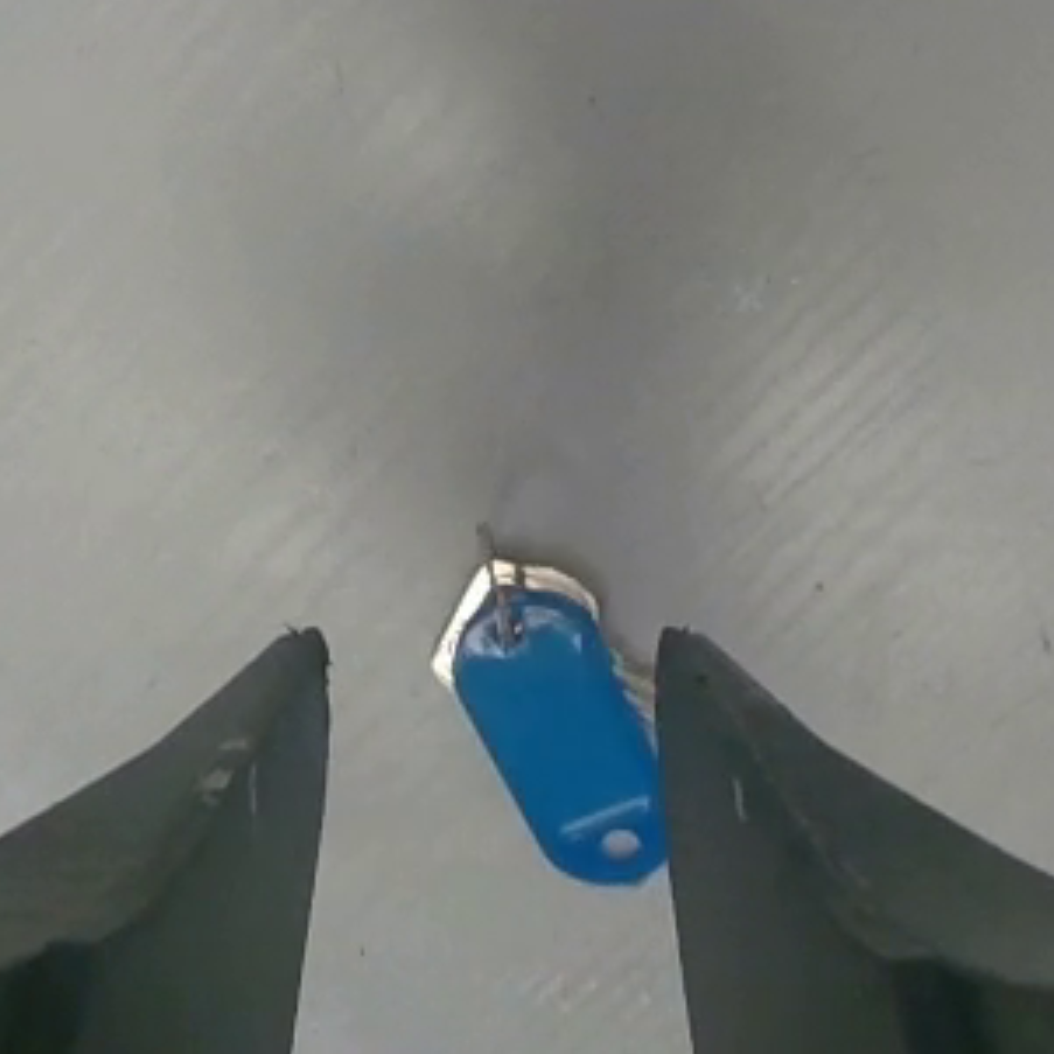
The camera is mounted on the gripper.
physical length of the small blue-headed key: 5 cm.
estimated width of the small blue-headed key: 2 cm.
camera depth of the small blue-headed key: 19 cm.
